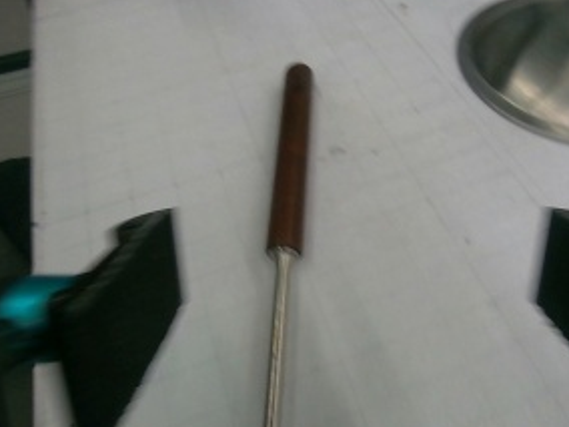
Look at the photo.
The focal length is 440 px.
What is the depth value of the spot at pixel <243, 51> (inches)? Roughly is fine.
11 inches
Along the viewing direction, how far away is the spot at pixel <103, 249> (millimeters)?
217 millimeters
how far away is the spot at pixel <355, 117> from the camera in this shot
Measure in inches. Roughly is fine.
10 inches
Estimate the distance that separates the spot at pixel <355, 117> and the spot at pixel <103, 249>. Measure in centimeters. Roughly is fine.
15 centimeters
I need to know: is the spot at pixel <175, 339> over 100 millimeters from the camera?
Yes
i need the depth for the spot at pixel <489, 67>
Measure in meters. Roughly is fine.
0.26 meters
